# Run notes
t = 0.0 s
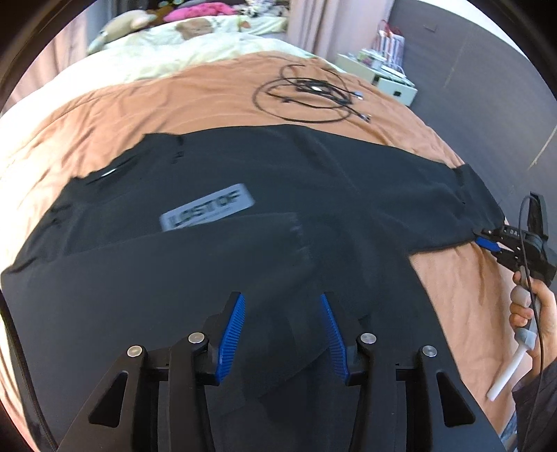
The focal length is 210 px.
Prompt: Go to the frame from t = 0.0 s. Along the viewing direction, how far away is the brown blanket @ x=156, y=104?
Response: Approximately 33 cm.

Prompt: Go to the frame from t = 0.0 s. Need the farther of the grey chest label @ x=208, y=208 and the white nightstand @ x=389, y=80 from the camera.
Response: The white nightstand.

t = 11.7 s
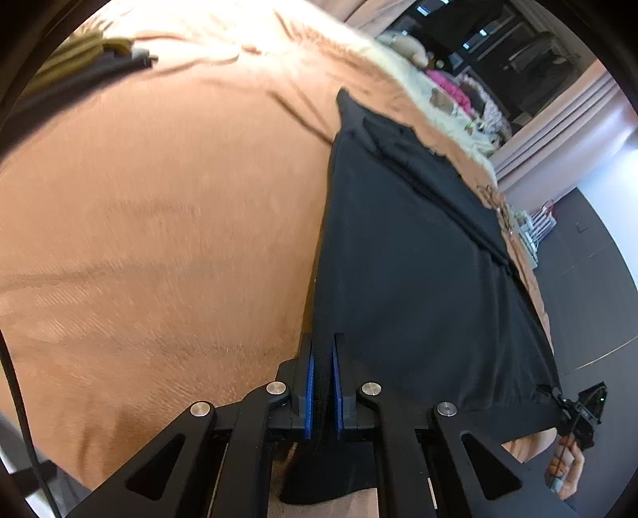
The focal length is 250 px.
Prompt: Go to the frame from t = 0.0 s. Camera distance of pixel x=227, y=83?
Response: Approximately 38 cm.

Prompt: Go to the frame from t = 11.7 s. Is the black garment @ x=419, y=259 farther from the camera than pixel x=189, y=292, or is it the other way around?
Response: The black garment @ x=419, y=259.

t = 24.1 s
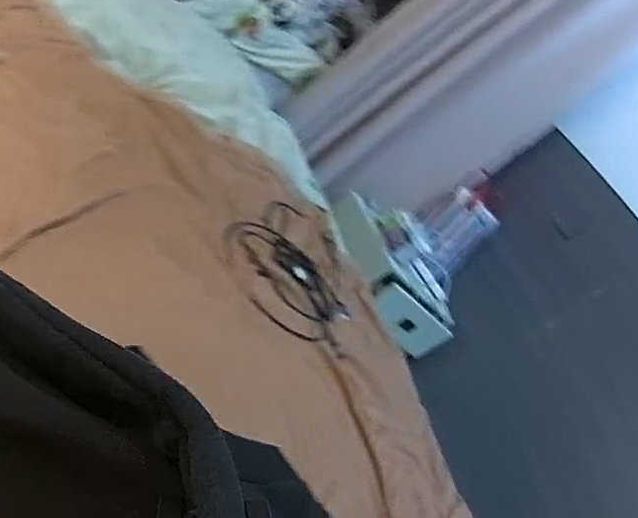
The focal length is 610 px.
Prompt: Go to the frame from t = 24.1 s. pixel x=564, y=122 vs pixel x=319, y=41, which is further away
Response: Pixel x=564, y=122.

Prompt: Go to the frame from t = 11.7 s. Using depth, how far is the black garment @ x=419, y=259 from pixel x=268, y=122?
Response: Approximately 22 cm.

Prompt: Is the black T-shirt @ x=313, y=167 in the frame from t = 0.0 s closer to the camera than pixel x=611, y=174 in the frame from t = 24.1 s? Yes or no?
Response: Yes.

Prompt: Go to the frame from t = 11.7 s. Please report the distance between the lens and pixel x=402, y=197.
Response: Approximately 26 cm.

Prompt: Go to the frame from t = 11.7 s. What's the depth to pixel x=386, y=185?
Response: Approximately 25 cm.

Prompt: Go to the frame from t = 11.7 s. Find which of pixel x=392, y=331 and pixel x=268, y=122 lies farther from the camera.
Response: Pixel x=268, y=122.

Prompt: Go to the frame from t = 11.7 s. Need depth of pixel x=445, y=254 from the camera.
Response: Approximately 25 cm.

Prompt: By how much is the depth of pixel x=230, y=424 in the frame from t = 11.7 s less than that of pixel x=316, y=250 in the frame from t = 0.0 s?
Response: 14 cm.

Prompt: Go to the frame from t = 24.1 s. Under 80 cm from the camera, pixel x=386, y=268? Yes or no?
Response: No.

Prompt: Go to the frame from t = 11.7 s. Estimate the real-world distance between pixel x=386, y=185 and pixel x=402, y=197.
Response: Approximately 2 cm.

